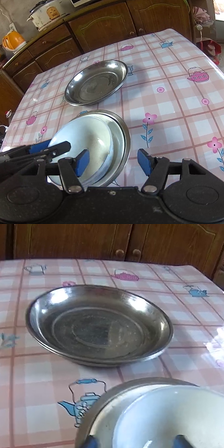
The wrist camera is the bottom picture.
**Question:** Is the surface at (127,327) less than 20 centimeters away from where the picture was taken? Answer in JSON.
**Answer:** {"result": false}

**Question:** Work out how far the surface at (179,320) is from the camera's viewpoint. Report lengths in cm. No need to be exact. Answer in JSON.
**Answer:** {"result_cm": 45}

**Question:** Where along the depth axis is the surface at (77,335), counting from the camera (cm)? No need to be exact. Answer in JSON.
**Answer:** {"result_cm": 35}

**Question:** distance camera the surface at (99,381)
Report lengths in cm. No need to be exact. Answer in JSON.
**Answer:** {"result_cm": 29}

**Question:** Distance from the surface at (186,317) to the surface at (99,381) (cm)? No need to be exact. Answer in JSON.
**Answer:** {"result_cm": 26}

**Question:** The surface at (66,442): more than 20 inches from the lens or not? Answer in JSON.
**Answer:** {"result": false}

